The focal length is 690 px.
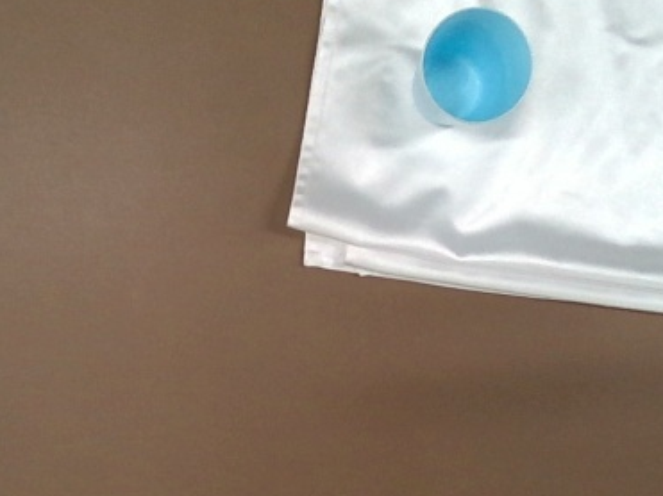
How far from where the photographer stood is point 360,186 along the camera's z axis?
55.7cm

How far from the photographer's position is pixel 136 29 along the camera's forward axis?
21.72 inches

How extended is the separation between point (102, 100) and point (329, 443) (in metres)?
0.334

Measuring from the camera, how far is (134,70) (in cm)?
55.2

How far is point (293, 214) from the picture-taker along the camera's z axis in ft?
1.786

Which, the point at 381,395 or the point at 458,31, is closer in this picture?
the point at 458,31

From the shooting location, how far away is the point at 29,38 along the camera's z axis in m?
0.546

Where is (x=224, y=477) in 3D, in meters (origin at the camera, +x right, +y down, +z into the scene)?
(-0.090, 0.193, 0.564)

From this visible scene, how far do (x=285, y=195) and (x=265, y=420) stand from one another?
186 millimetres

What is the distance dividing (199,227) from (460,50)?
0.240 meters

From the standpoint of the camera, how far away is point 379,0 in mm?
560

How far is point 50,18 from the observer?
0.547 m

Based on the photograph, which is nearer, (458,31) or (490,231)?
(458,31)

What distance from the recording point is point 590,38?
573 mm

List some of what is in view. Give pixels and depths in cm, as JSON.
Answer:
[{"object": "cup", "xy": [478, 66], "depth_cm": 53.7}]

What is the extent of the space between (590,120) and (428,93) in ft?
0.433

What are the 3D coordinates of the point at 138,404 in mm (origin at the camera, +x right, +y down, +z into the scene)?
(-161, 130, 558)
